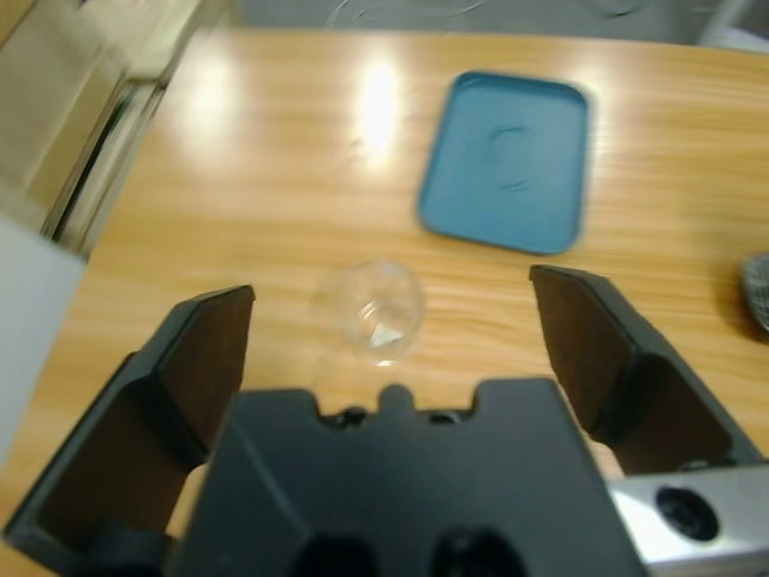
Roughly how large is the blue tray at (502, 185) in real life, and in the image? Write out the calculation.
Physical size ≈ 17.0 cm
Opposite edges: (434, 145), (584, 175)
Size in pixels = √((584 - 434)² + (175 - 145)²) = 153 px
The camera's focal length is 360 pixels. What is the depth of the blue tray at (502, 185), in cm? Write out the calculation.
Distance from the camera = focal length × physical size / size in pixels = 360 × 17.0 / 153 = 40.0 cm
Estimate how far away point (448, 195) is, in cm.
39.8
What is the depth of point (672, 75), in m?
0.435
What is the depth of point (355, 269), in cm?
37.5
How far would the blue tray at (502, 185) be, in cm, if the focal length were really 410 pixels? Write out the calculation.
Distance from the camera = focal length × physical size / size in pixels = 410 × 17.0 / 153 = 45.6 cm
